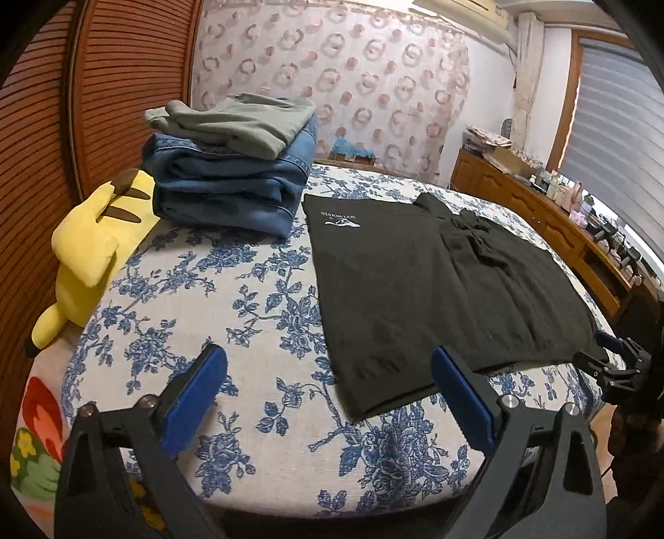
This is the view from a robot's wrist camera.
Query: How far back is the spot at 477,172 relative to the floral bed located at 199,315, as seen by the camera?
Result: About 1594 mm
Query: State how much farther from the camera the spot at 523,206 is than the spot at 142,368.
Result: About 1164 mm
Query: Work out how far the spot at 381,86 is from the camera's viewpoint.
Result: About 1593 mm
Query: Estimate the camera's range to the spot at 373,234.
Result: About 266 mm
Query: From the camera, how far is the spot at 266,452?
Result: About 98 mm
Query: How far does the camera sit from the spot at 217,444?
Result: About 95 mm
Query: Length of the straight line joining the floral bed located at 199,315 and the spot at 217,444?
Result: About 86 mm
